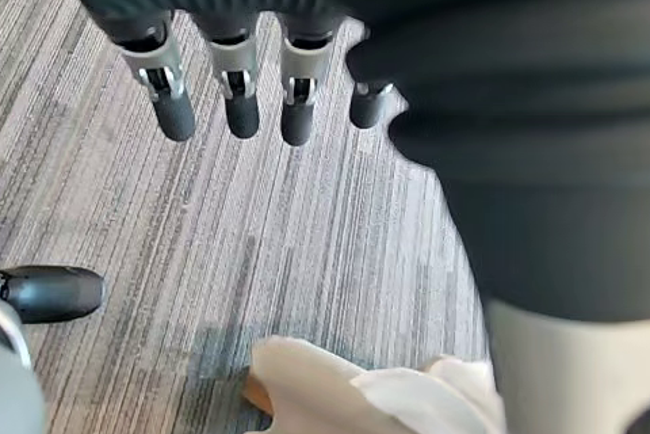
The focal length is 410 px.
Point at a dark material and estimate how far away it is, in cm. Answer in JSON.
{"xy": [45, 293], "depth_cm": 47.9}
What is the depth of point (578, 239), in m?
0.057
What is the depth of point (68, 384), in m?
0.507
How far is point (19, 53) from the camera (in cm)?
55.1
